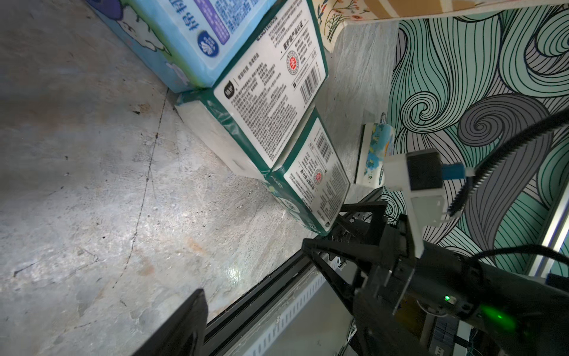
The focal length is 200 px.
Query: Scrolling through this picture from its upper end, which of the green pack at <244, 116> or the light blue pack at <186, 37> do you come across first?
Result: the light blue pack
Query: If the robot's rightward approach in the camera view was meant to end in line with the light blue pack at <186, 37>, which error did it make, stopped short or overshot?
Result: overshot
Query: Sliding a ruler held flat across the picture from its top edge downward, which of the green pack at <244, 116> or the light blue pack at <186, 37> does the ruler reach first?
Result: the light blue pack
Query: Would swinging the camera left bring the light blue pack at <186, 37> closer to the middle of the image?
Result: yes
